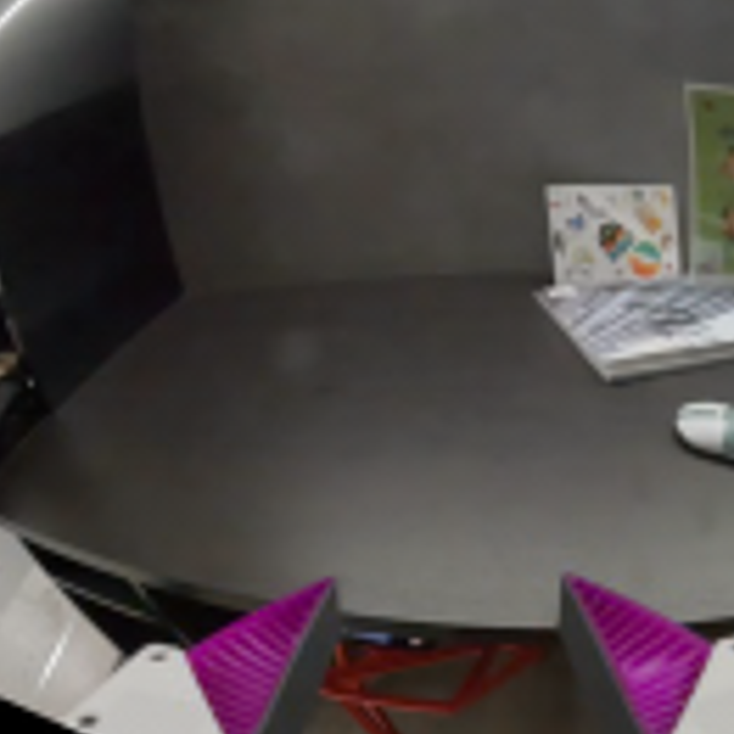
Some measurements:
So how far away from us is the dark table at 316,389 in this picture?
0.539 metres.
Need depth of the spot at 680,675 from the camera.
The depth is 0.074 metres.
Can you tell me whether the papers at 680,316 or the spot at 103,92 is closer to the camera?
The papers at 680,316.
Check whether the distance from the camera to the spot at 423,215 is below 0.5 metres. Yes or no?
no
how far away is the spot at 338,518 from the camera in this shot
It's roughly 0.363 metres from the lens.
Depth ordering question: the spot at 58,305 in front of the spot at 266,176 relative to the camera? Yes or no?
yes
